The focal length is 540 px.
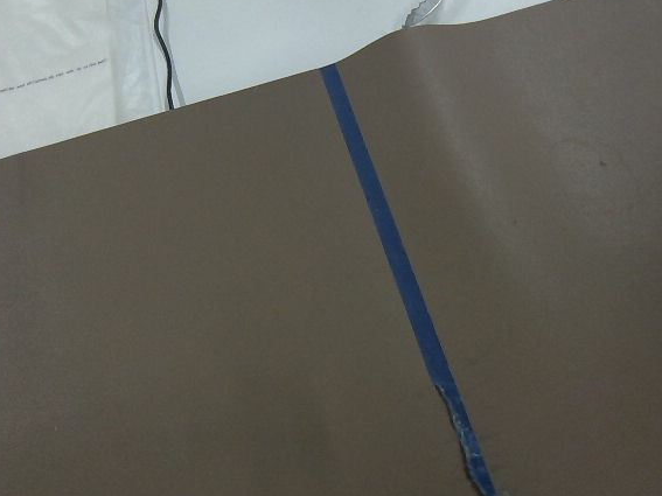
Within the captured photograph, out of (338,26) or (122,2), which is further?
(122,2)

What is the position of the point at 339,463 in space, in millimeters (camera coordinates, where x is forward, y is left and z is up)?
(246, -4, -98)

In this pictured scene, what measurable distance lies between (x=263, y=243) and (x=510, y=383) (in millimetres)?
143

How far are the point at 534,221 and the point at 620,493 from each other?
0.431ft

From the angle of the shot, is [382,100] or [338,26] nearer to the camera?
[382,100]

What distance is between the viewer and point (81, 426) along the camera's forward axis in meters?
0.266

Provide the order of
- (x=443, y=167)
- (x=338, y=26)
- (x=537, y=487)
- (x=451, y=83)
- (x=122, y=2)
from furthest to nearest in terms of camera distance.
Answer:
1. (x=122, y=2)
2. (x=338, y=26)
3. (x=451, y=83)
4. (x=443, y=167)
5. (x=537, y=487)

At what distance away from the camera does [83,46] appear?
1.655 feet

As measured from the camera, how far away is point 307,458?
248mm

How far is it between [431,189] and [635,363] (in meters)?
0.130

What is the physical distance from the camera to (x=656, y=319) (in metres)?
0.255

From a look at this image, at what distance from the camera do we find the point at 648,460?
9.11 inches

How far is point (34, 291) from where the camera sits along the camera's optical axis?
298 mm

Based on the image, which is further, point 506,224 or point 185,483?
point 506,224

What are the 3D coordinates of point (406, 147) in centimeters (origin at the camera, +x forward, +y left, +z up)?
(30.7, -4.3, 5.7)

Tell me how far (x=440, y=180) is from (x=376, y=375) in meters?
0.111

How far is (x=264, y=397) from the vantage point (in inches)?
10.29

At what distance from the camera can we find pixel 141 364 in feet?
0.903

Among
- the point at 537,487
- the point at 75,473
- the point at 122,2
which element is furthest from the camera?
the point at 122,2

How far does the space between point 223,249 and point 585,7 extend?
266mm

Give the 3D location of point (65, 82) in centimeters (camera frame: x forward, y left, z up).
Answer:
(49.1, 23.7, 14.8)

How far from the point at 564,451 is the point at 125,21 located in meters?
0.501

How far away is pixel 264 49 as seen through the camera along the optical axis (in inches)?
18.97
